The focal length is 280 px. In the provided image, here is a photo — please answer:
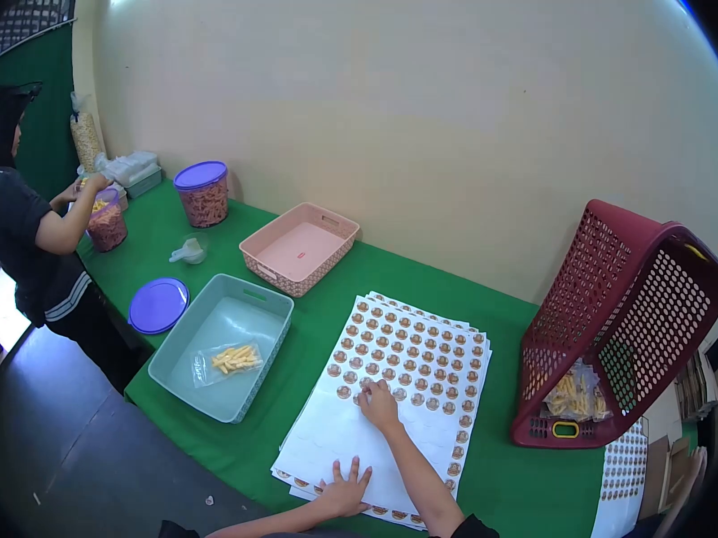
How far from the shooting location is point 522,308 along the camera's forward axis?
0.759 m

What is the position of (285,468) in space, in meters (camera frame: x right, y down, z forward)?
(-0.131, 0.377, 0.405)

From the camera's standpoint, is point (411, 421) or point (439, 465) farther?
point (411, 421)

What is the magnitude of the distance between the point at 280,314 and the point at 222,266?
0.311 m

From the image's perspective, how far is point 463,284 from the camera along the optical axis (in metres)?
0.808

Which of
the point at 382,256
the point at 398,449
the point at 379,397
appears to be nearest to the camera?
the point at 398,449

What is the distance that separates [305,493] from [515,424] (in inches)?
17.12

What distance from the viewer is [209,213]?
0.867 meters

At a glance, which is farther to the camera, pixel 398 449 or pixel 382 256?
pixel 382 256

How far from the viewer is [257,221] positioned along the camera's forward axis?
965mm

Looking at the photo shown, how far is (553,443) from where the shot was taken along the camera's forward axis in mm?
433

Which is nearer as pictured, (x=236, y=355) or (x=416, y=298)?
(x=236, y=355)

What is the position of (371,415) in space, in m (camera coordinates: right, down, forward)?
(0.028, 0.282, 0.475)

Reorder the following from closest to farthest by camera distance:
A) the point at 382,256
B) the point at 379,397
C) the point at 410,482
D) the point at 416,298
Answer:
the point at 410,482, the point at 379,397, the point at 416,298, the point at 382,256

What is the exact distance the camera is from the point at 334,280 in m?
0.764

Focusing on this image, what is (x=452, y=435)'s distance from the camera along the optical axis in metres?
0.484

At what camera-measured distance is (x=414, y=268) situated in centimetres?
83.1

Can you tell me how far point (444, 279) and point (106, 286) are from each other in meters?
1.109

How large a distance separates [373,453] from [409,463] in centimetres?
10.6

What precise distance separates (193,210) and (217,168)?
6.74 inches

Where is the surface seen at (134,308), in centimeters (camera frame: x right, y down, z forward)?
(-62.7, 11.7, 58.0)

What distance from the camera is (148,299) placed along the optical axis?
61.2 centimetres

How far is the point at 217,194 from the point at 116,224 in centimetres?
44.6
